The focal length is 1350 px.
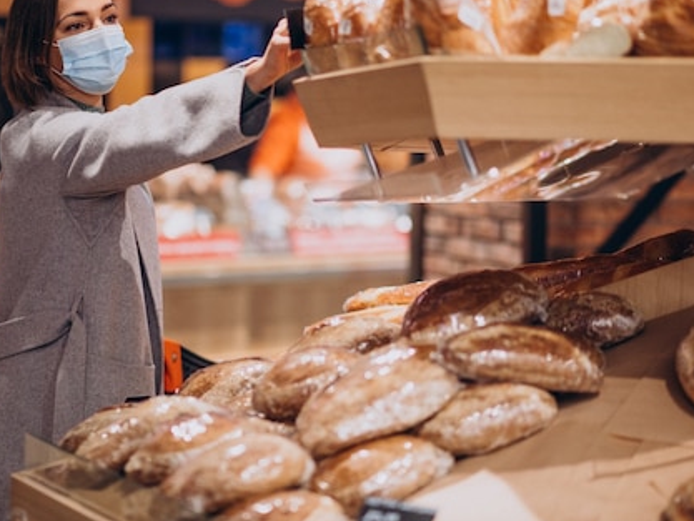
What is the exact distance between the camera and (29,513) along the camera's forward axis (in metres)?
2.04

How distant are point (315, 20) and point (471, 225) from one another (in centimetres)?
380

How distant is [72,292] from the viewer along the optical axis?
2775mm

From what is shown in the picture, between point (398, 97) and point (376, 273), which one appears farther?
point (376, 273)

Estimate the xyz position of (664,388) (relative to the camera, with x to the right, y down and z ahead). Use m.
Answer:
(0.48, 0.20, 2.07)

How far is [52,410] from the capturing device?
111 inches

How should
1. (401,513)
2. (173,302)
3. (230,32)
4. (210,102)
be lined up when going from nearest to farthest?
(401,513)
(210,102)
(173,302)
(230,32)

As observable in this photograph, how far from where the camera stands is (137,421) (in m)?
2.03

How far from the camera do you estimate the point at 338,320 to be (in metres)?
2.37

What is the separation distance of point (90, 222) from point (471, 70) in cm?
124

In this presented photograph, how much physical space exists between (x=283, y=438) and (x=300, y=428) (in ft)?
0.13

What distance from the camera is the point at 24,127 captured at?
2814mm

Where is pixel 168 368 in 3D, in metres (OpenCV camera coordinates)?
(-0.44, 0.27, 3.34)

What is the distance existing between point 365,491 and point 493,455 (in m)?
0.23

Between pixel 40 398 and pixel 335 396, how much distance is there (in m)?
1.10

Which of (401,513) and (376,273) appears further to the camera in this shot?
(376,273)

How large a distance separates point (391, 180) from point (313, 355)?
0.30 meters

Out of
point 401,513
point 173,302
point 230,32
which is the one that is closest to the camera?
point 401,513

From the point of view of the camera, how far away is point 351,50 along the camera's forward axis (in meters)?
1.93

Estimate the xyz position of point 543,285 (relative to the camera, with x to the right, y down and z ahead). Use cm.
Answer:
(35, 4, 241)

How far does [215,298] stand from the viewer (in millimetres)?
5546

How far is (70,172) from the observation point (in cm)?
266
